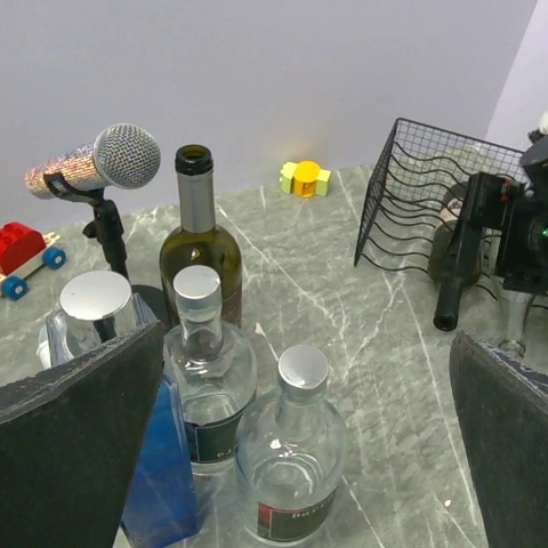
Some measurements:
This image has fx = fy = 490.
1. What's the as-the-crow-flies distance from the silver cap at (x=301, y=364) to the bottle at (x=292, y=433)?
6.7 cm
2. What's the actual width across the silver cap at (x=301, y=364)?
3.1 cm
